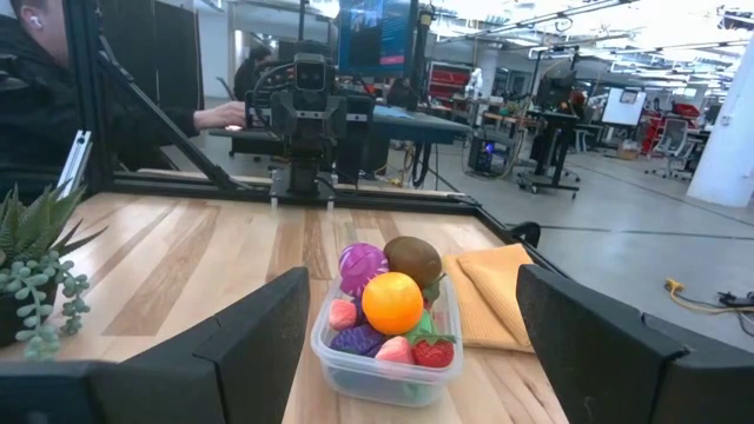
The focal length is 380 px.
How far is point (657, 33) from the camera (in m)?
5.095
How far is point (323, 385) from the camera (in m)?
0.323
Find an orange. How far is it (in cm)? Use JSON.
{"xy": [391, 299], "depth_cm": 32.0}
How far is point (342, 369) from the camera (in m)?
0.284
